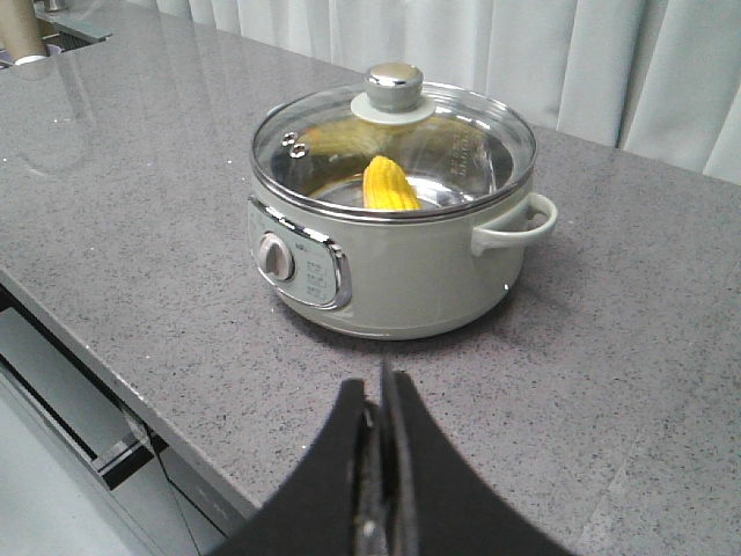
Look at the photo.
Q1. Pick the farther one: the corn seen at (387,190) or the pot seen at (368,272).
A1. the corn

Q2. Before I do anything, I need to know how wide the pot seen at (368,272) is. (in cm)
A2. 24.2 centimetres

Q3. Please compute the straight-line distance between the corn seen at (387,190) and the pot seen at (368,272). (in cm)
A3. 11.6 centimetres

